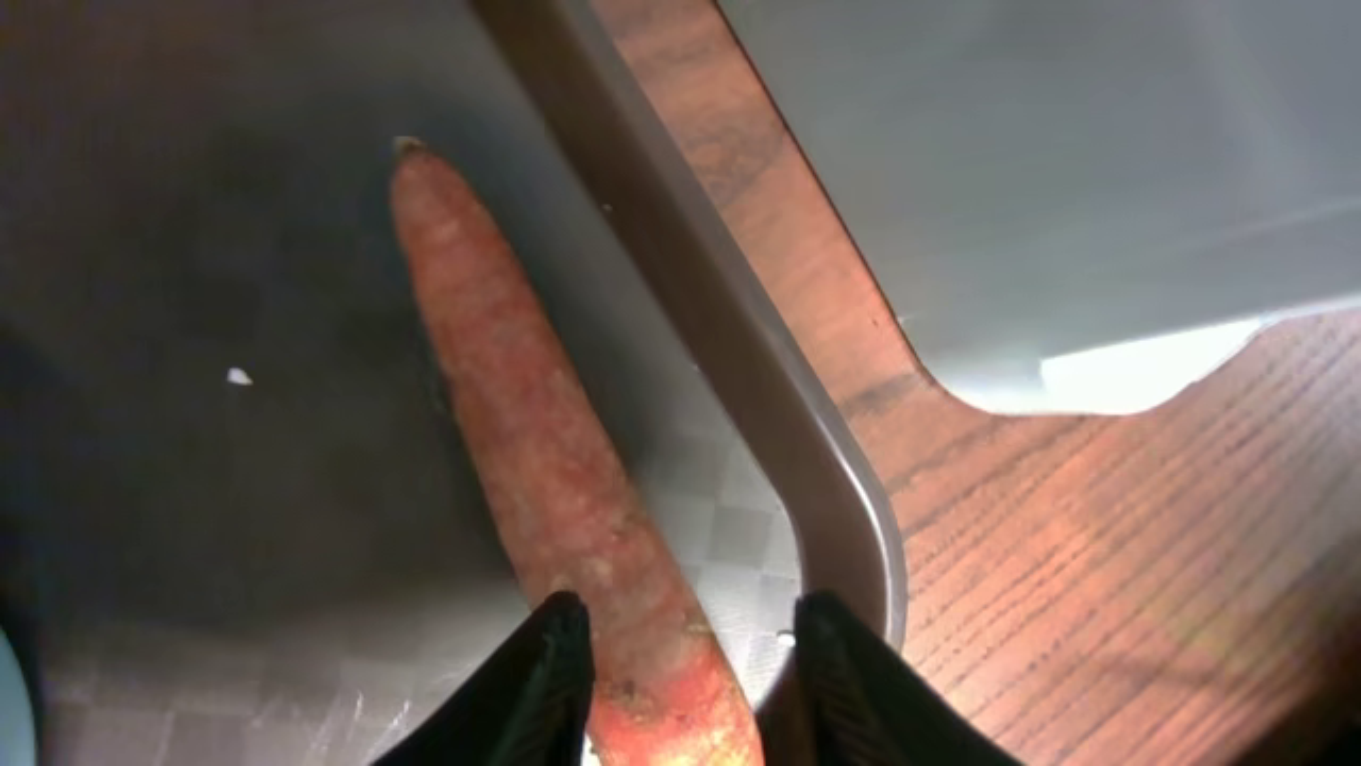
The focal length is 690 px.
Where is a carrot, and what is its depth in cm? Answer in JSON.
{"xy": [583, 543], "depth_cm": 10.8}
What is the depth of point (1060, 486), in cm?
15.8
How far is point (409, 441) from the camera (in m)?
0.124
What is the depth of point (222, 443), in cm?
11.7
